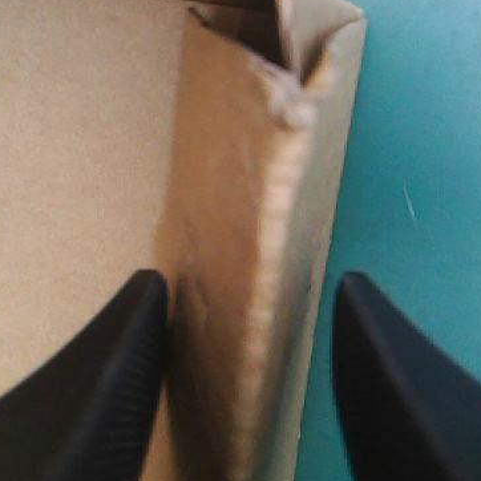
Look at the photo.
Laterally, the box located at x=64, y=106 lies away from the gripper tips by 5.3 centimeters left.
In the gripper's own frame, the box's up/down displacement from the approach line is 1.6 centimeters up.
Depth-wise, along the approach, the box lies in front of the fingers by 8.1 centimeters.
